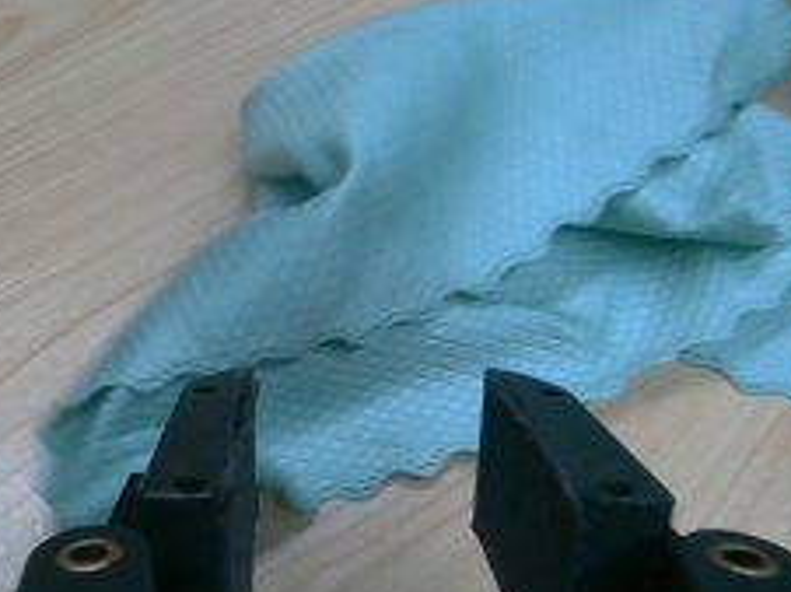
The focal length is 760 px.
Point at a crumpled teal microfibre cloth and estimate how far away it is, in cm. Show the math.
Pixel: (530, 246)
Endpoints: (386, 16), (475, 448)
Size in the image = sqrt((475 - 386)^2 + (448 - 16)^2) = 441 px
Physical size ≈ 9.2 cm
Depth = focal length * physical size / size in the image = 760 * 9.2 / 441 = 15.9 cm
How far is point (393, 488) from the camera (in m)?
0.152
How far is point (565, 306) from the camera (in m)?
0.163
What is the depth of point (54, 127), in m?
0.192
